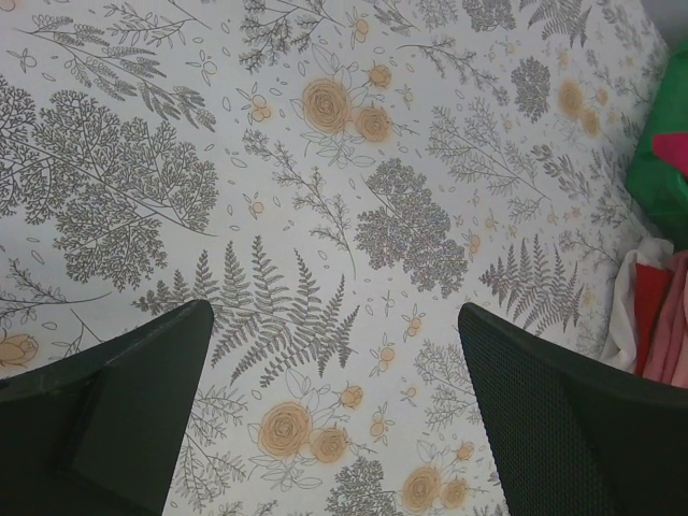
Input: Is the separation between the red cloth at pixel (653, 280) and the tool tip below 100 cm?
A. Yes
B. No
Output: A.
